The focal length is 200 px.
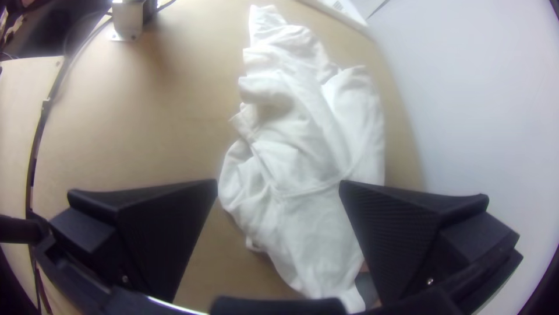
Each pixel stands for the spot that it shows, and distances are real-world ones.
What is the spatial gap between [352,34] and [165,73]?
0.538 meters

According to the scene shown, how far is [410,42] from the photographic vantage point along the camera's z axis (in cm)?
65.8

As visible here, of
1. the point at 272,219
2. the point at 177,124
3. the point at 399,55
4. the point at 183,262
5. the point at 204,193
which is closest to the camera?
the point at 183,262

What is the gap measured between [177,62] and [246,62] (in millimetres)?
104

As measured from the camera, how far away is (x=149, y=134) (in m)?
0.193

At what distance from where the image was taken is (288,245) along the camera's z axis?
15.1 cm

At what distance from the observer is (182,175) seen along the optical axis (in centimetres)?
19.5

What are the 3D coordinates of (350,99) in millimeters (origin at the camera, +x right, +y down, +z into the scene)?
(86, -42, 233)

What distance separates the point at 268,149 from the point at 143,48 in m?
0.239

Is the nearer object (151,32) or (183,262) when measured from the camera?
(183,262)

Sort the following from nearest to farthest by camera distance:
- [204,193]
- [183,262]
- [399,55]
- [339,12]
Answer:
[183,262] → [204,193] → [339,12] → [399,55]

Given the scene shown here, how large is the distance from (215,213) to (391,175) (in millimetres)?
330

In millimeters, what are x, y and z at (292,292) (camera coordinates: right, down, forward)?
(15, 195, 189)

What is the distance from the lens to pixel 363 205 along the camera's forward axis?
83 mm

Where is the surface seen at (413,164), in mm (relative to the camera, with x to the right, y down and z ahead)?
(330, 77, 413)

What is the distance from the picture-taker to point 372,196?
0.075 m

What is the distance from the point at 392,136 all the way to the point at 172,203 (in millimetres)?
450

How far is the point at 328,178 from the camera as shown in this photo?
178mm

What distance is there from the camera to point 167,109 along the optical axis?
0.214 meters

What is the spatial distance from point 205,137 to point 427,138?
0.698 meters

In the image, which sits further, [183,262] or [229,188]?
[229,188]

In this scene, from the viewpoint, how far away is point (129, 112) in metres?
0.189

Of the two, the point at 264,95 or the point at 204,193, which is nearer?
the point at 204,193
